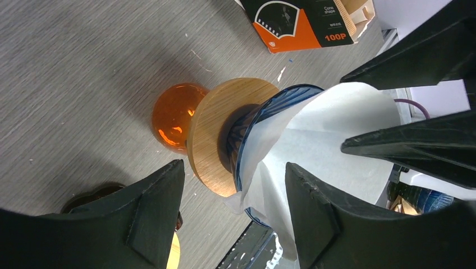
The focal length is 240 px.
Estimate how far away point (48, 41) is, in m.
0.222
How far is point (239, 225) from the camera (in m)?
0.408
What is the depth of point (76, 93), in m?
0.242
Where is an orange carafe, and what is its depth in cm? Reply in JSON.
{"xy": [179, 100], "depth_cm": 29.7}
